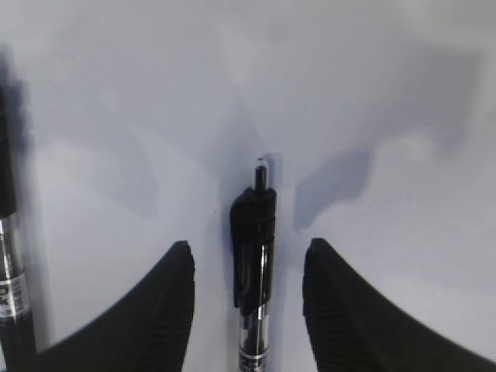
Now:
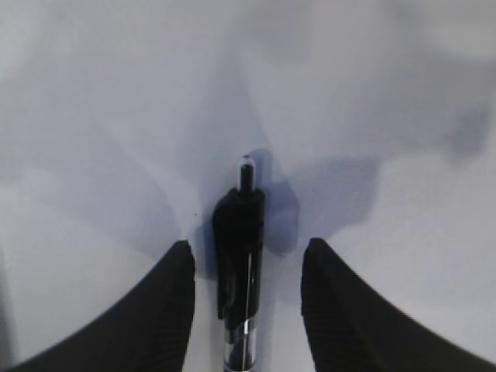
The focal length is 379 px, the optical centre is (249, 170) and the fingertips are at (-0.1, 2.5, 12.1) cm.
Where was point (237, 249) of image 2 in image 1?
[252, 242]
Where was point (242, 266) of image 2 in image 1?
[256, 257]
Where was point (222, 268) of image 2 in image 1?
[238, 260]
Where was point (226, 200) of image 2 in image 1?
[242, 198]
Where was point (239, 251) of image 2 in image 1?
[253, 244]
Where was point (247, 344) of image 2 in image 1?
[261, 330]
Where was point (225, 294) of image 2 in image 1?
[240, 284]
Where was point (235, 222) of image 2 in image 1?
[250, 217]
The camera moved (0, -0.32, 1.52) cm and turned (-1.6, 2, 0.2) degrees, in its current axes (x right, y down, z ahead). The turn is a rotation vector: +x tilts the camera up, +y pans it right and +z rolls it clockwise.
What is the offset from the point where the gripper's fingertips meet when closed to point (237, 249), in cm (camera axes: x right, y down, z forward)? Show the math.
In image 1: (252, 242)
Lens distortion: small
Without the rotation = (252, 242) rotated by (1.6, -2, -0.2) degrees = (239, 231)
Parallax in y = 231 - 249 = -18 px
Pixels from centre = 231 - 170 = 61 px
Depth = (focal length × move down - pixels from centre × move ahead) / parallax = (379 × (-0.32) - 61 × 1.52) / (-18) = (-121.28 - 92.72) / (-18) = -214 / (-18) = 11.9 cm
Right of the camera = (x - centre x) × depth / focal length = (237 - 249) × 11.9 / 379 = -0.4 cm
Down from the camera = (y - centre y) × depth / focal length = (249 - 170) × 11.9 / 379 = 2.5 cm
Offset = (right, down, depth) - fingertips = (-0.4, 2.5, 11.9) - (-0.1, 2.5, 12.1) = (-0.3, 0.0, -0.2) cm
Would closing now pinch that exact spot? yes
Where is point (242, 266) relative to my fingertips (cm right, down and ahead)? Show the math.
In image 1: (256, 257)
Lens distortion: small
Without the rotation = (256, 257) rotated by (1.6, -2, -0.2) degrees = (243, 246)
Parallax in y = 246 - 266 = -20 px
Pixels from centre = 246 - 170 = 76 px
Depth = (focal length × move down - pixels from centre × move ahead) / parallax = (379 × (-0.32) - 76 × 1.52) / (-20) = (-121.28 - 115.52) / (-20) = -236.8 / (-20) = 11.8 cm
Right of the camera = (x - centre x) × depth / focal length = (242 - 249) × 11.8 / 379 = -0.2 cm
Down from the camera = (y - centre y) × depth / focal length = (266 - 170) × 11.8 / 379 = 3.0 cm
Offset = (right, down, depth) - fingertips = (-0.2, 3.0, 11.8) - (-0.1, 2.5, 12.1) = (-0.1, 0.5, -0.3) cm
Would closing now pinch that exact spot? yes
